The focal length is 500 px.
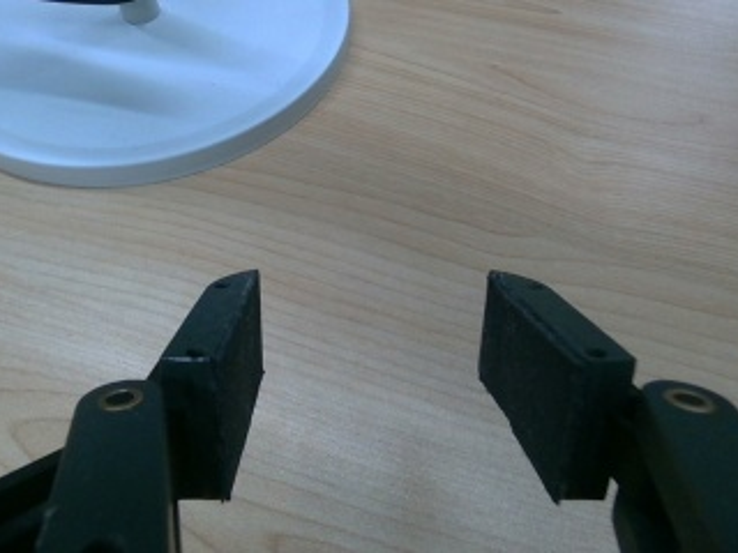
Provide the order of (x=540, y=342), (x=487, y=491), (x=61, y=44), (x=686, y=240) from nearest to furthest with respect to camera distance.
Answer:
(x=540, y=342)
(x=487, y=491)
(x=686, y=240)
(x=61, y=44)

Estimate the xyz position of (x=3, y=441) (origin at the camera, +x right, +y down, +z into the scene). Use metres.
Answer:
(-0.113, 0.051, 0.146)

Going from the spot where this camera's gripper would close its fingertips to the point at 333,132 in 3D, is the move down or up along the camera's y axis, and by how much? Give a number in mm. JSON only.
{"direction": "up", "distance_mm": 70}

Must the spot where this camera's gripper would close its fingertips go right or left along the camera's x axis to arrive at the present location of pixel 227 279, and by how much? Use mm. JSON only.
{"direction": "left", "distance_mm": 29}

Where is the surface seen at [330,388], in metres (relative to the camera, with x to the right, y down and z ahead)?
(-0.013, 0.036, 0.162)

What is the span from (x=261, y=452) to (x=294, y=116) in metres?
0.141

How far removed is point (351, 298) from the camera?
0.588 ft

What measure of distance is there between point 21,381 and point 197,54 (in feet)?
0.523

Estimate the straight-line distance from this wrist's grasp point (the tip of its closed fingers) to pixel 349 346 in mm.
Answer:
60

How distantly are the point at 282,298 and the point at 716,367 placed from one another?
147mm

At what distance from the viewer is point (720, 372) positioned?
0.567 ft

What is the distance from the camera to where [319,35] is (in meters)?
0.237

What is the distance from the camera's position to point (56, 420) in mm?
150

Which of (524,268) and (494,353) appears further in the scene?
(524,268)

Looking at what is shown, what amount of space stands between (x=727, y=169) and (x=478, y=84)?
0.362ft

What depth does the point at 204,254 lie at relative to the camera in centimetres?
18.5

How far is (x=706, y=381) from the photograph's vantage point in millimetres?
171

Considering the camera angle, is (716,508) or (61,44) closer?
(716,508)

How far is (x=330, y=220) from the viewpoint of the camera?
0.642ft

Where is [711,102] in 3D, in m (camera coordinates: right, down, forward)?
(0.156, -0.080, 0.241)

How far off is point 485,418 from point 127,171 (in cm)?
16.2

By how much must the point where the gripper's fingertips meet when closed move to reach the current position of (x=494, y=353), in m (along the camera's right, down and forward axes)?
(0.024, 0.009, -0.013)

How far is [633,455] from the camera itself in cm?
7.0

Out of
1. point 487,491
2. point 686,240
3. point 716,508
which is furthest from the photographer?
point 686,240

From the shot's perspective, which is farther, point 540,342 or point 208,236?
point 208,236

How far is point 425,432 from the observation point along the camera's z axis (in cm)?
15.6

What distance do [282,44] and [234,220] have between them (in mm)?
97
